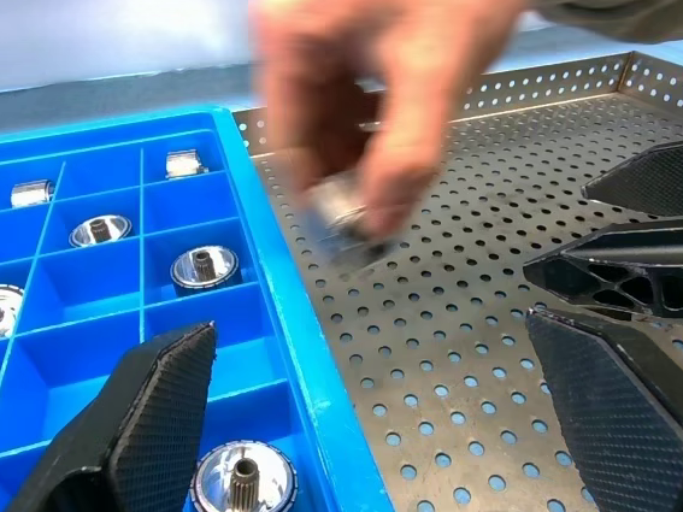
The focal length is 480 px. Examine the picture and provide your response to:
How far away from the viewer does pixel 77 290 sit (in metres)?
0.244

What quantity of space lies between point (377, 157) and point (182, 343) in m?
0.081

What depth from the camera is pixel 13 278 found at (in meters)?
0.229

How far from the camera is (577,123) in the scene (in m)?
0.447

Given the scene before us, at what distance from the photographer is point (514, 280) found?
0.924 ft

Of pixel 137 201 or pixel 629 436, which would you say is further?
pixel 137 201

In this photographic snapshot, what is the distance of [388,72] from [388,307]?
14.8 cm

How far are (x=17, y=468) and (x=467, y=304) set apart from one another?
21.6cm

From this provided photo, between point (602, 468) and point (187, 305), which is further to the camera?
point (187, 305)

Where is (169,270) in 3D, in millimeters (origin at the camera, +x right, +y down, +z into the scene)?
(-92, 8, 253)

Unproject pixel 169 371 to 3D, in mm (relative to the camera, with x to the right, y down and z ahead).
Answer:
(-29, 19, 79)

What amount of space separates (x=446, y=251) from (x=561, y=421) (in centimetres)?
21.5

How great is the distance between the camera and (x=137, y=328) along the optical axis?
8.01 inches

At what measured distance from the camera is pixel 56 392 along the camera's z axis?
0.203 metres

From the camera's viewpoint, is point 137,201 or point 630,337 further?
point 137,201

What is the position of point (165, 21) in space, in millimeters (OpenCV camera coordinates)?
(-192, -257, 515)

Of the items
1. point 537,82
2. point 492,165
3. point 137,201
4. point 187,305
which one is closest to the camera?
point 187,305

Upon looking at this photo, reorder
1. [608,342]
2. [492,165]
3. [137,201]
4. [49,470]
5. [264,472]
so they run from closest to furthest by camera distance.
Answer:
[49,470] < [608,342] < [264,472] < [137,201] < [492,165]

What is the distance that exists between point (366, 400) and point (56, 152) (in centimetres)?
25.9

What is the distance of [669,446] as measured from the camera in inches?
2.49

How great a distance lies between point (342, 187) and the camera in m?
0.163

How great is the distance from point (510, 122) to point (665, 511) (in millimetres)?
435

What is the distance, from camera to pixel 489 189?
359mm
